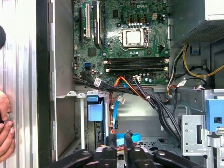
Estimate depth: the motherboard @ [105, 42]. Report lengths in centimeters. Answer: 35.2
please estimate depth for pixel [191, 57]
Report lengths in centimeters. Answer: 35.6
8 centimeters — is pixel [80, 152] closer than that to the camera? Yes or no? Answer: No
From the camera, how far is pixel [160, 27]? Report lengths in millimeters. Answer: 351
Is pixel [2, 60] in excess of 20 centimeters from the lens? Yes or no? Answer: Yes
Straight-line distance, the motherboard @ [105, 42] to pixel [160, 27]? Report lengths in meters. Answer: 0.146
